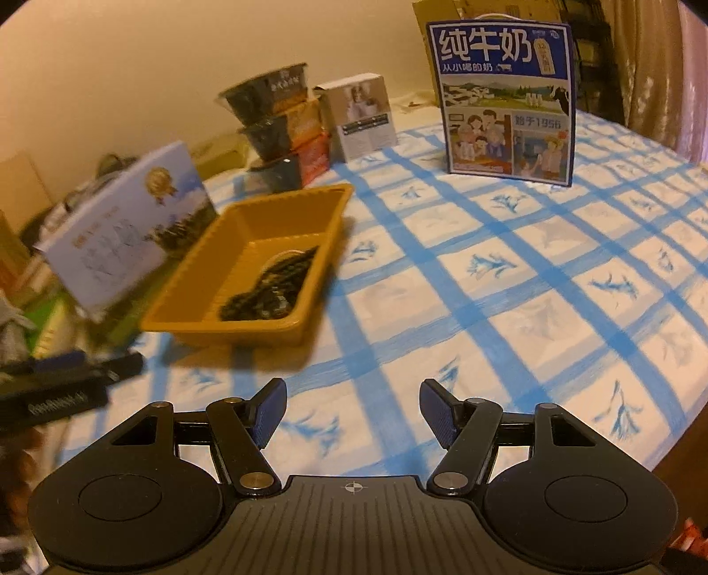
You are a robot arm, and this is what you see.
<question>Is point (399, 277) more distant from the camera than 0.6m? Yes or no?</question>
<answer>no</answer>
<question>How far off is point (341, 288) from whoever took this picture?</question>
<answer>0.380m</answer>
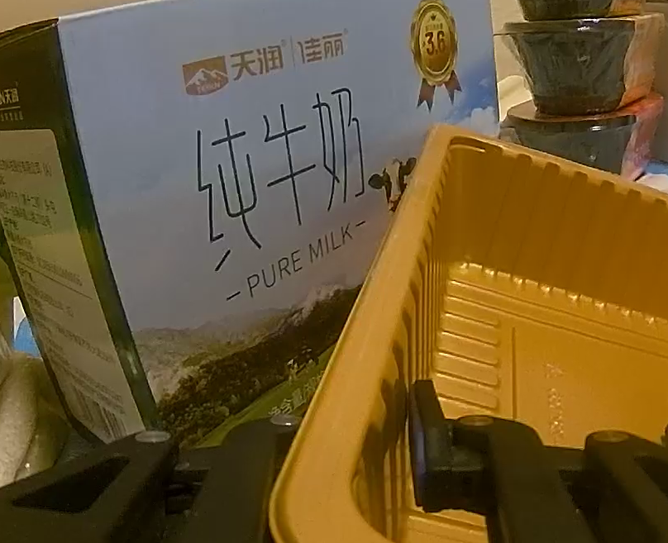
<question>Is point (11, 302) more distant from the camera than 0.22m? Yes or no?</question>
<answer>yes</answer>
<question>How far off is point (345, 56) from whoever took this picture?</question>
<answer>0.249m</answer>
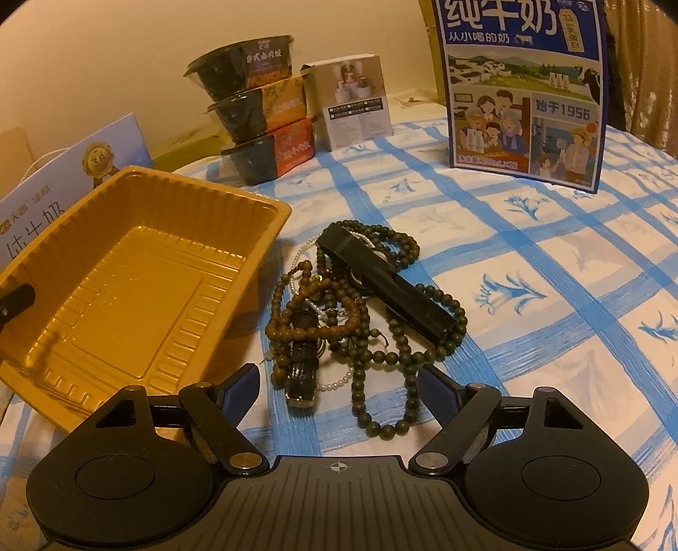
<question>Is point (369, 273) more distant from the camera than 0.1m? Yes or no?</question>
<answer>yes</answer>
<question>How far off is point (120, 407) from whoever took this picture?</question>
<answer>0.073m</answer>
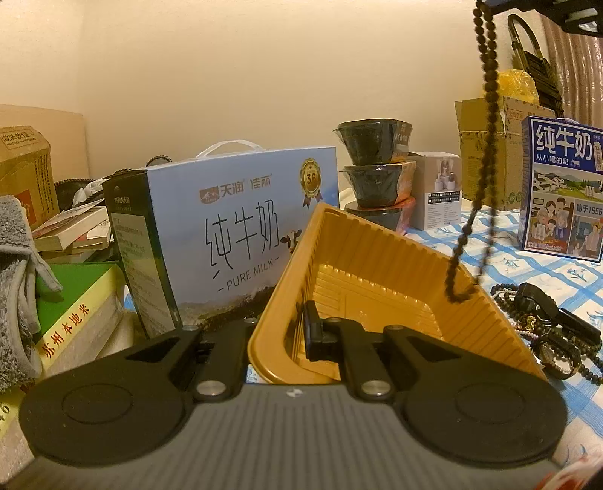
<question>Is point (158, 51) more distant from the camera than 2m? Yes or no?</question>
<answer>no</answer>
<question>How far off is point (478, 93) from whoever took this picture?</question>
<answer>1.095m</answer>
